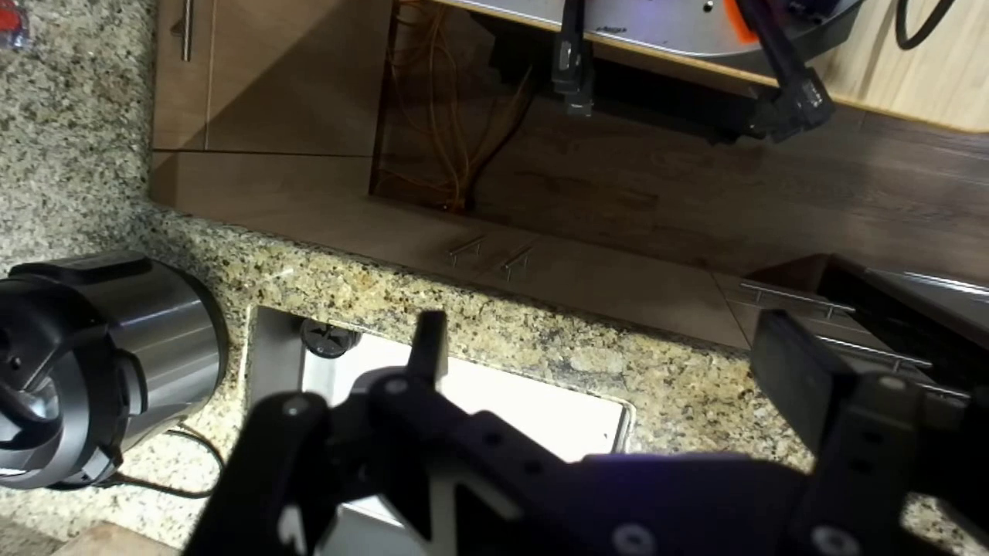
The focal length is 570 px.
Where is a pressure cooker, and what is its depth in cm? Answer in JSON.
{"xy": [154, 332], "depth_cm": 64.9}
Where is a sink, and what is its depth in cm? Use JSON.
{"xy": [540, 401], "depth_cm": 79.2}
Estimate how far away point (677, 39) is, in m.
0.462
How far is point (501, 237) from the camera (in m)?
1.184
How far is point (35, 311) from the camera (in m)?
0.548
